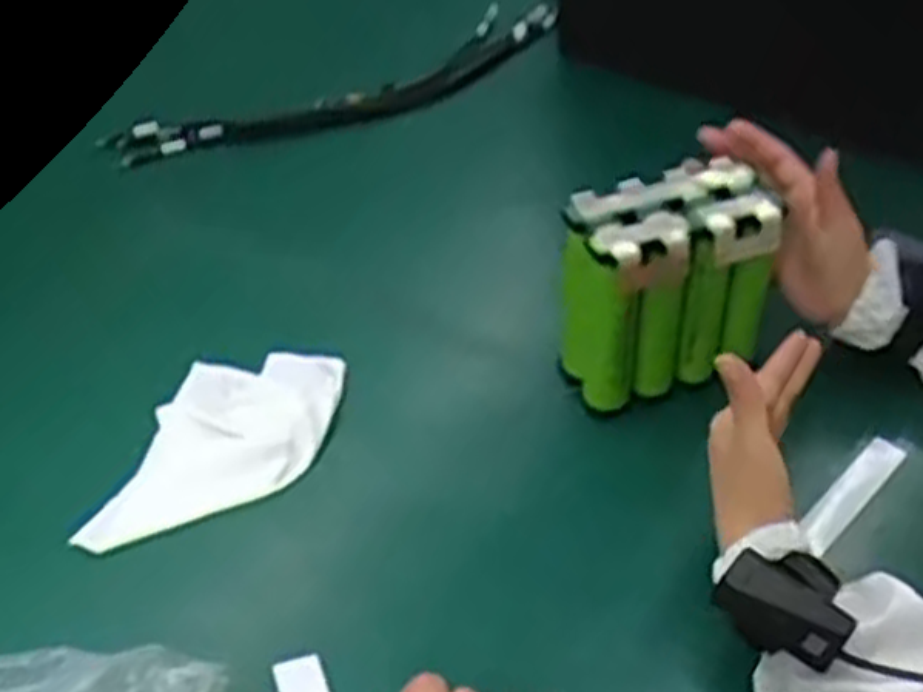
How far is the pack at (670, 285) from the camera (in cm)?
77.7
